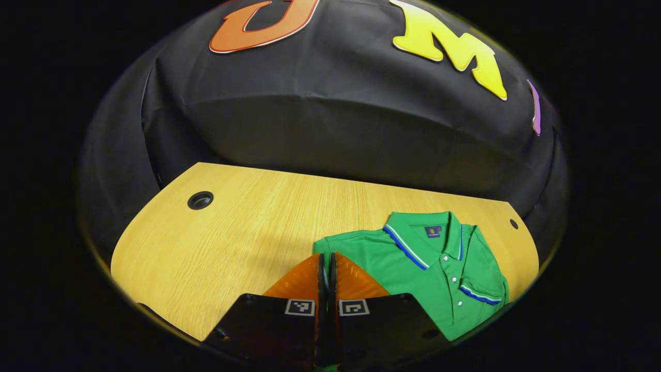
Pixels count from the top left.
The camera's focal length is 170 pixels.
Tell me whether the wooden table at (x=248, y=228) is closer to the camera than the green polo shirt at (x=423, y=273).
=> No.
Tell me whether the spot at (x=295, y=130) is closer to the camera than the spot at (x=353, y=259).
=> No.
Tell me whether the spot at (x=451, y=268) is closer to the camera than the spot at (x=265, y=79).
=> Yes.
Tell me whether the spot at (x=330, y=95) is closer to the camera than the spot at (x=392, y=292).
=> No.
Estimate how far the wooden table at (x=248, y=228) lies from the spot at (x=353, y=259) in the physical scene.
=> Roughly 0.147m.
